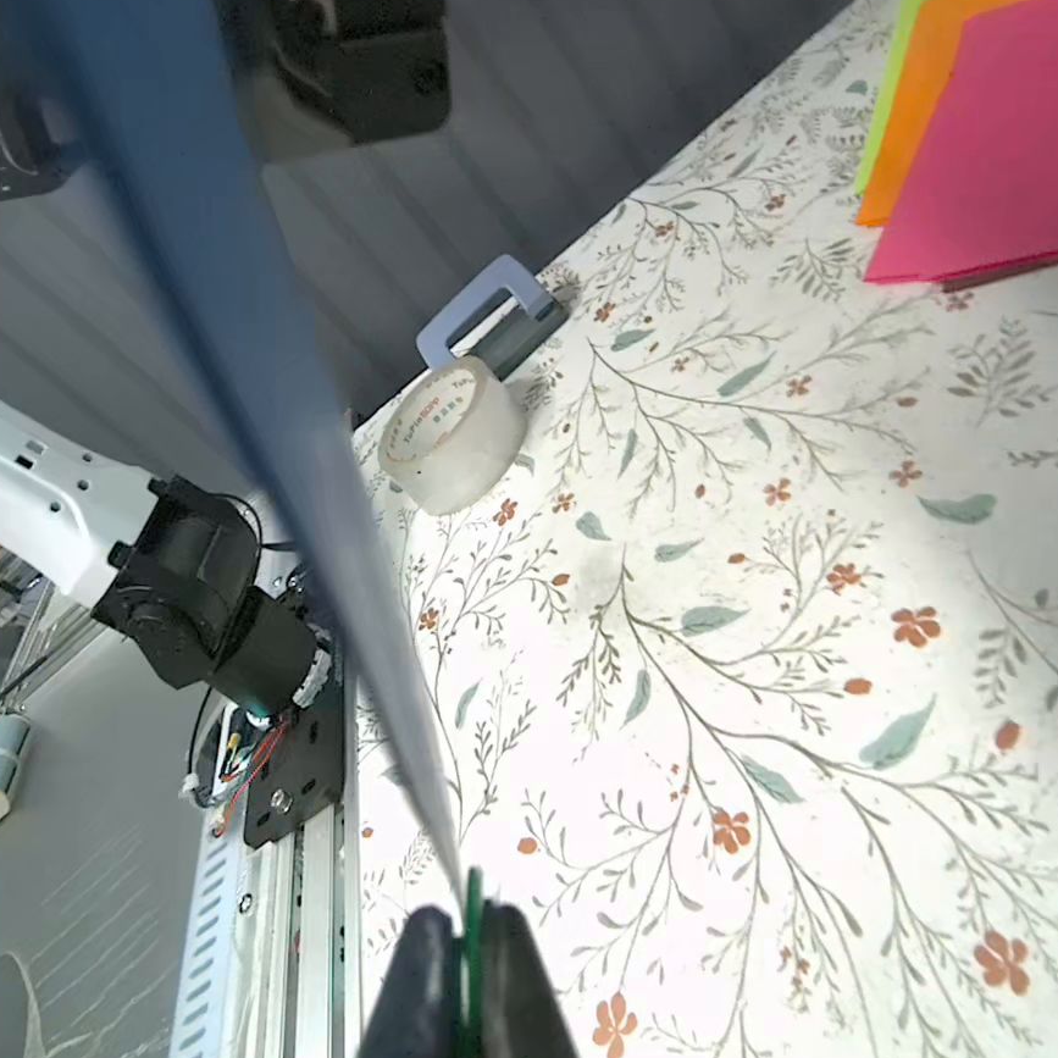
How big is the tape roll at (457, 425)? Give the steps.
Real span ≈ 9.0 cm
Opposite edges: (402, 486), (503, 385)
Span in the image = √((503 - 402)² + (486 - 385)²) = 143 px
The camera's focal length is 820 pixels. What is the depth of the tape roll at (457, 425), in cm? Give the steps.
Depth = focal length × real span / span in the image = 820 × 9.0 / 143 = 51.6 cm
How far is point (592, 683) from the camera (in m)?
0.379
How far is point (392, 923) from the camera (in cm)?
37.3
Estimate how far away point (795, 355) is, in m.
0.422
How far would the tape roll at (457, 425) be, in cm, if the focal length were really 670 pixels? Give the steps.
Depth = focal length × real span / span in the image = 670 × 9.0 / 143 = 42.2 cm
